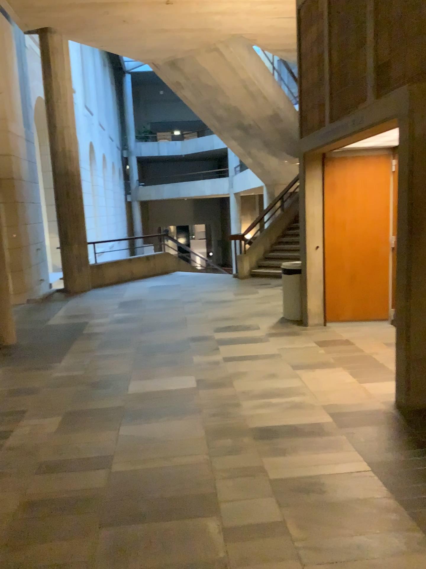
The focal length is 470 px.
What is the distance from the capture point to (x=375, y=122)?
3650 mm

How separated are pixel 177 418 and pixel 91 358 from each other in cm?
182

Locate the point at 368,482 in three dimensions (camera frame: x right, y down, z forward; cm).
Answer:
(85, 111, 258)

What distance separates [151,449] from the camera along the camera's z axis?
3027 mm

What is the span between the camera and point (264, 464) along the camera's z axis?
9.18ft

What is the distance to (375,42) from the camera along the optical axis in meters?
4.23

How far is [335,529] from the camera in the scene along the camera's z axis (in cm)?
222

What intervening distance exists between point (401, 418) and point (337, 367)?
110cm

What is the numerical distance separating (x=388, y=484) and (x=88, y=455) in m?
1.78

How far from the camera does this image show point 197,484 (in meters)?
2.63

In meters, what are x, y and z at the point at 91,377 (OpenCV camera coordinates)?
(-1.12, 0.92, 4.38)

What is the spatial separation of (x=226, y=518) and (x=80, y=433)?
1.37m

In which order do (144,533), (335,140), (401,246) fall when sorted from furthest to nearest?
(335,140)
(401,246)
(144,533)

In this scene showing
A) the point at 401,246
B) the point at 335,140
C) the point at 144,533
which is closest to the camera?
the point at 144,533

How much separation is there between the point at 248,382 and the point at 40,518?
210 centimetres

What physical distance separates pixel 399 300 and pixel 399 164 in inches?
37.5

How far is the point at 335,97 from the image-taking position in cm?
492

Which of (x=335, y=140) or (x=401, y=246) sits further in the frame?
(x=335, y=140)

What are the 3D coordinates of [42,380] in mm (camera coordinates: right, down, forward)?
(-1566, 937, 4367)

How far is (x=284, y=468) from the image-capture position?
2.74 m

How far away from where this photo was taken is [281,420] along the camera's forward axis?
337 cm

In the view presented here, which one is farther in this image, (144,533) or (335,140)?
(335,140)
